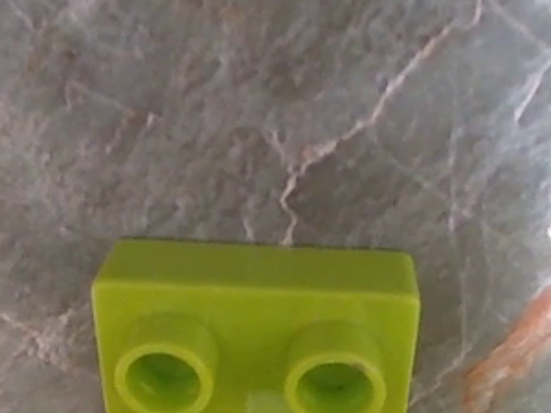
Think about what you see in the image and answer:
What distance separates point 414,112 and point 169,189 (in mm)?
25

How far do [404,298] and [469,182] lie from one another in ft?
0.044

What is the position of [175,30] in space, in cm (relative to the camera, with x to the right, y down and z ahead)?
(-0.9, -1.6, 6.7)

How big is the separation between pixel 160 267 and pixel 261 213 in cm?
1.2

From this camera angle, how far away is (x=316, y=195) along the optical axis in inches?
2.87

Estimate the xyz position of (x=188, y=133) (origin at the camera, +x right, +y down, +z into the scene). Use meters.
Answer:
(-0.009, -0.007, 0.071)

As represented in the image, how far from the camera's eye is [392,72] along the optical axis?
0.067m

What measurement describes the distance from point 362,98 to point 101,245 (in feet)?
0.103

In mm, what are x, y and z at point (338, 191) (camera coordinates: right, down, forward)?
(6, -1, 73)

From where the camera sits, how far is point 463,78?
0.067m

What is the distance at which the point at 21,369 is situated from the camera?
8.5 centimetres

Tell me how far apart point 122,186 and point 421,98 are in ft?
0.102

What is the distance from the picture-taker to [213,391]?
0.073 m

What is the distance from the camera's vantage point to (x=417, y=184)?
0.072m

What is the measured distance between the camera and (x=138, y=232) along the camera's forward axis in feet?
0.249

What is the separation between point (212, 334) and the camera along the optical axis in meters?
0.070

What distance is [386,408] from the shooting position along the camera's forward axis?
0.073 metres

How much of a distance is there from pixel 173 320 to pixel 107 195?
0.60 inches
